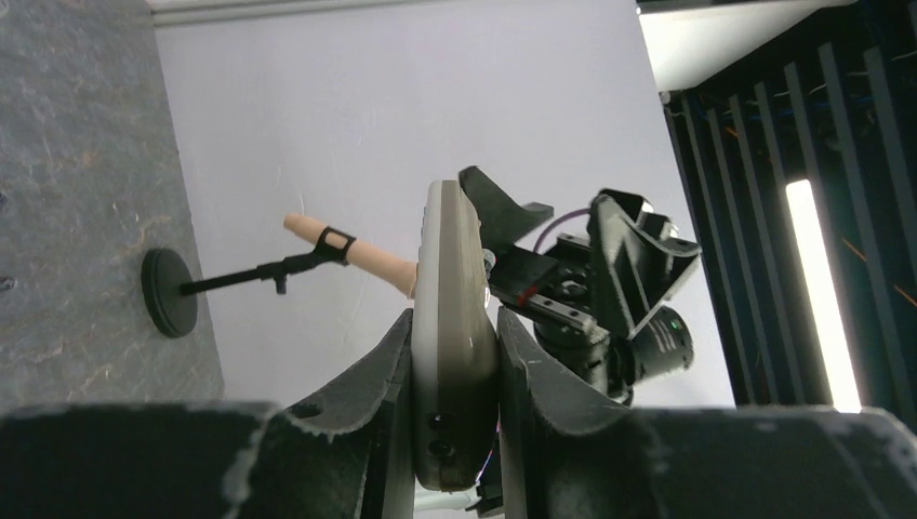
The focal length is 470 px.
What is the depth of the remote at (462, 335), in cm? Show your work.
Physical span: about 2.1 cm
Edge pixels: (411, 335), (494, 335)
Span in the image = 494 - 411 = 83 px
Distance = focal length * physical span / span in the image = 470 * 2.1 / 83 = 11.9 cm
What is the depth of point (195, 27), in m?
0.823
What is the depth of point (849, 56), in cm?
168.7
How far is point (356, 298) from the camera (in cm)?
84.3
